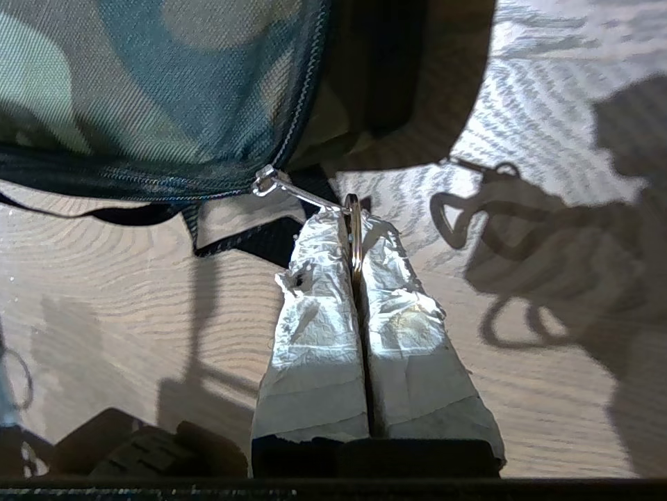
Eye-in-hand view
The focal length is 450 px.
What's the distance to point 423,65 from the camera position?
~26.2 cm

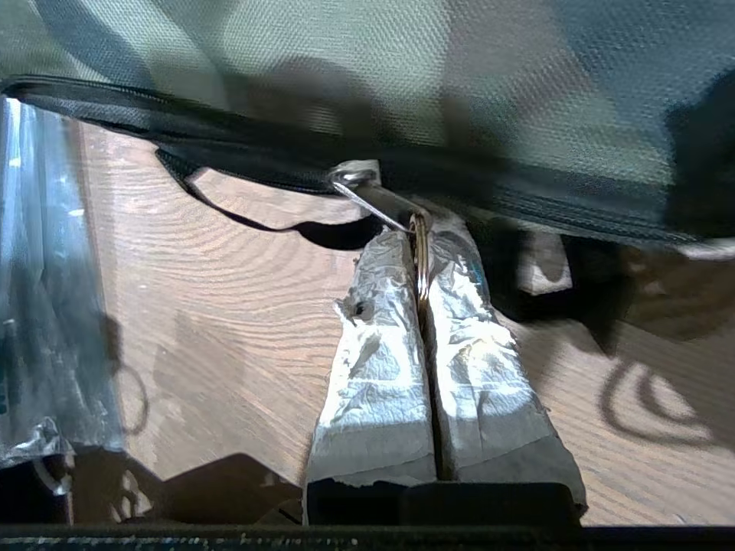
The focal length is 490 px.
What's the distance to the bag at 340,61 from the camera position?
~12.7 cm

